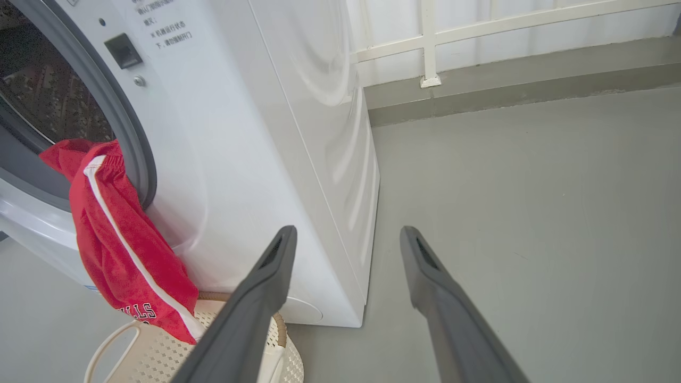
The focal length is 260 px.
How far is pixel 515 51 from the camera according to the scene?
100.1 centimetres

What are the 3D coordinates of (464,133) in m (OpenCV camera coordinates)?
(0.404, -0.259, 0.837)

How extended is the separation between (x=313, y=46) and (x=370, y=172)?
1.123 ft

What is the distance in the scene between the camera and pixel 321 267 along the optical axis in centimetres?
32.7

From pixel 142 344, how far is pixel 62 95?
0.50 meters

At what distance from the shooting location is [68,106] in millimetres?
494

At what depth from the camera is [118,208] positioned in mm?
288

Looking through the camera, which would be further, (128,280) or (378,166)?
(378,166)

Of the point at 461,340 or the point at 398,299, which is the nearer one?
the point at 461,340

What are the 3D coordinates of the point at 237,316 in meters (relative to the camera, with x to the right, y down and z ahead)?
(-0.026, 0.027, 0.068)

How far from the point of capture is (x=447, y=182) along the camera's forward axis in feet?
2.26

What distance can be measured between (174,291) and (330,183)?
25.7 cm

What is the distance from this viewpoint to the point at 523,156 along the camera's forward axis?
2.251 ft

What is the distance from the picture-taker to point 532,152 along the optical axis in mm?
685

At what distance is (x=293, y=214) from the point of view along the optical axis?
0.27 m

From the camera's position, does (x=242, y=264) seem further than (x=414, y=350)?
No

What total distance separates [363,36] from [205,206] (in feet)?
3.30
